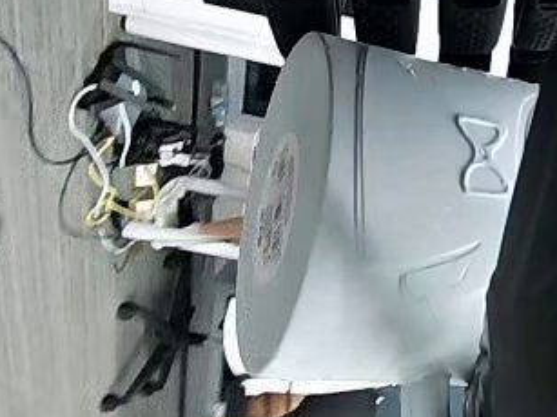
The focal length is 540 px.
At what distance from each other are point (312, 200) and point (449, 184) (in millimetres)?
23

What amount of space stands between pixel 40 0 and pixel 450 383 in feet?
4.72

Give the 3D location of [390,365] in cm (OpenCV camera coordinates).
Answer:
(2.0, 2.7, 9.5)

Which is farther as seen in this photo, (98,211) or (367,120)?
(98,211)

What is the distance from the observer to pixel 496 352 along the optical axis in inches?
2.50

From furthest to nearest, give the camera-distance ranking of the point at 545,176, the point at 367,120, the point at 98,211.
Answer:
the point at 98,211, the point at 367,120, the point at 545,176

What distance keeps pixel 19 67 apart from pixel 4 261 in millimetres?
453

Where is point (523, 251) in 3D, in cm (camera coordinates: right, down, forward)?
(2.6, 0.5, 5.5)

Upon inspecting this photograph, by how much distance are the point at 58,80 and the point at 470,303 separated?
1.52 metres

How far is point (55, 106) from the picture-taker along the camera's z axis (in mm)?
1489

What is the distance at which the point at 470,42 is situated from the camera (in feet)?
0.38

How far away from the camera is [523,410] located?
5.8cm

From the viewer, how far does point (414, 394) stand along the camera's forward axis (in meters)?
0.10

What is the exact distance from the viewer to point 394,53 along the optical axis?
0.09 m

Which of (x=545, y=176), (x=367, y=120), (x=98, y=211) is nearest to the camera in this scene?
(x=545, y=176)

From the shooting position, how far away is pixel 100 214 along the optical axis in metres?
1.81

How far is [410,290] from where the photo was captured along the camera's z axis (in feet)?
0.29

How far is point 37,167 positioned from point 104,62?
0.33 m

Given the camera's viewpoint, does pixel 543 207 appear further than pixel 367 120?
No

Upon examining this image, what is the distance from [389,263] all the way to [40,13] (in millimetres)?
1438

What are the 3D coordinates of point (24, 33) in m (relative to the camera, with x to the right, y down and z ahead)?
(-0.535, -0.389, 1.321)

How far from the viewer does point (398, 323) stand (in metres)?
0.09

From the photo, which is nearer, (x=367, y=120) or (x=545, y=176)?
(x=545, y=176)
